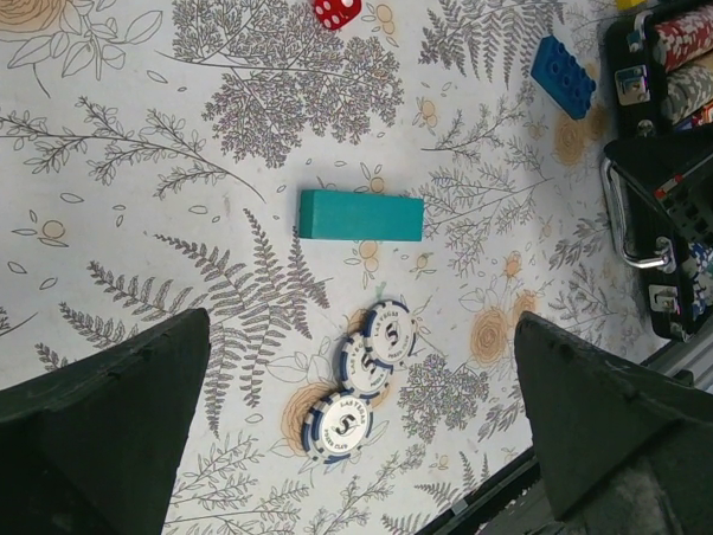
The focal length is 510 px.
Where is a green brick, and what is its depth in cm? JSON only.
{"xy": [346, 216], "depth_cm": 26.8}
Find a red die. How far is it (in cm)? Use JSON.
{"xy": [339, 2], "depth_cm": 25.1}
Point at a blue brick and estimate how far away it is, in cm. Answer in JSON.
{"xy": [559, 73], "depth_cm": 37.1}
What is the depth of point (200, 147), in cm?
23.2
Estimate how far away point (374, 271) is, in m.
0.30
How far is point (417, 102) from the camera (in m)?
0.31
